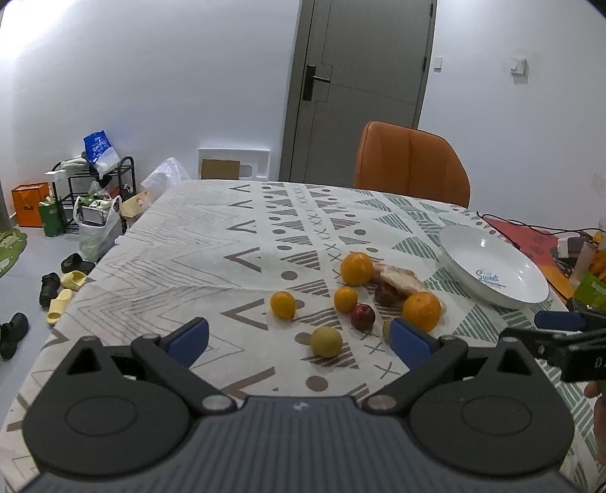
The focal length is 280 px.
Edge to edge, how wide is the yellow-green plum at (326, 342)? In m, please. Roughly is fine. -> around 0.03 metres
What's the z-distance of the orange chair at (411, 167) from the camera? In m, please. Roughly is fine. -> around 0.89 metres
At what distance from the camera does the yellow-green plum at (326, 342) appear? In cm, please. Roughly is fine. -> around 22 centimetres
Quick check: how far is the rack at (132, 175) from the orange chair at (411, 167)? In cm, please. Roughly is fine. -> around 169 centimetres
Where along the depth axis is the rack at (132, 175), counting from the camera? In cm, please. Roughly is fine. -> around 161 centimetres
